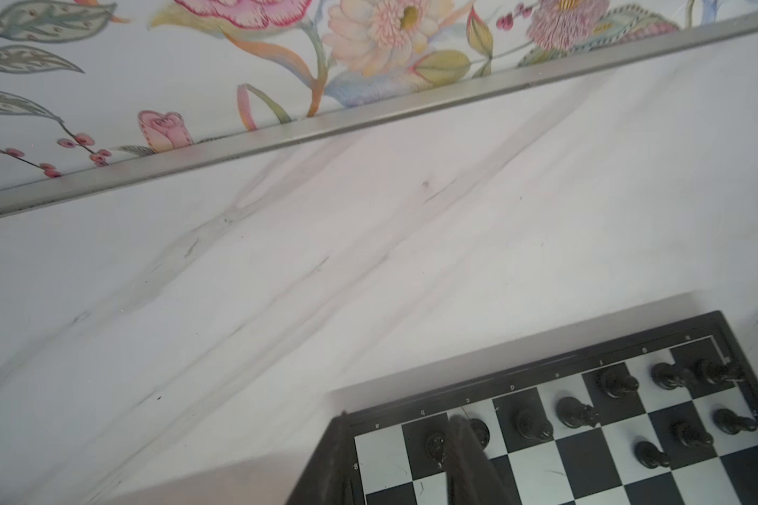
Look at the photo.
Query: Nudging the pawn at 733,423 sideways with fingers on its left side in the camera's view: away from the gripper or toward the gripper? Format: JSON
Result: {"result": "away from the gripper"}
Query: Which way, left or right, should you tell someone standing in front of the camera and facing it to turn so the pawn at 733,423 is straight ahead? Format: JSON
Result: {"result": "left"}
